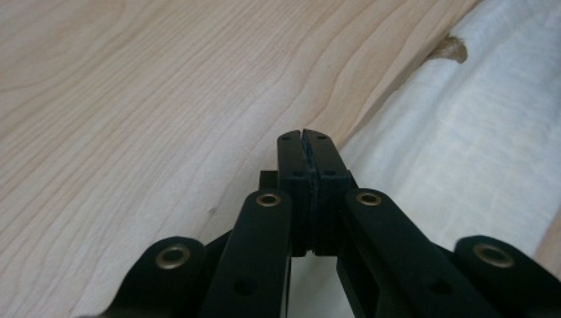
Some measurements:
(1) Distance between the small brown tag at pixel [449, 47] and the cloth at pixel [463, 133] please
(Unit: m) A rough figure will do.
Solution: 0.05 m
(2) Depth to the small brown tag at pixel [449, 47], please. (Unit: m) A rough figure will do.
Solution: 0.15 m
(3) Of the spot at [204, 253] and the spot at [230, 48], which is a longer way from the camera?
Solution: the spot at [230, 48]
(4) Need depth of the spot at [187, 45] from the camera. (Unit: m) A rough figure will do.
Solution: 0.15 m
